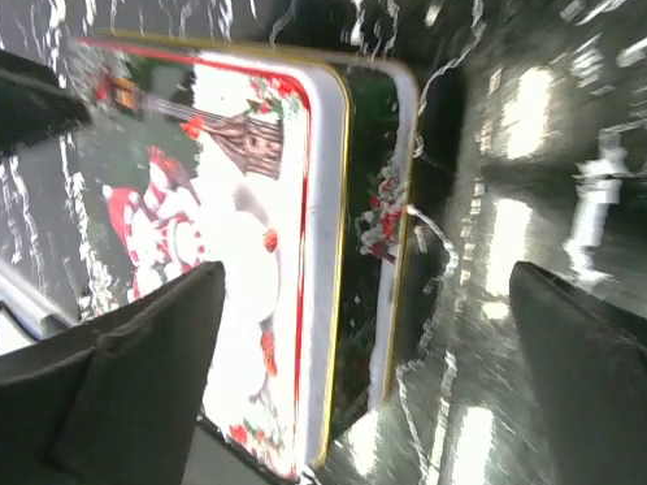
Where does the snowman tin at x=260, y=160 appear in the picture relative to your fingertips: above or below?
above

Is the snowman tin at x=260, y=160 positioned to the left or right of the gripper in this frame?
left

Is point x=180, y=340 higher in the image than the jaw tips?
no

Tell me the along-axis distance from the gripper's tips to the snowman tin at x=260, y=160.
approx. 4 cm

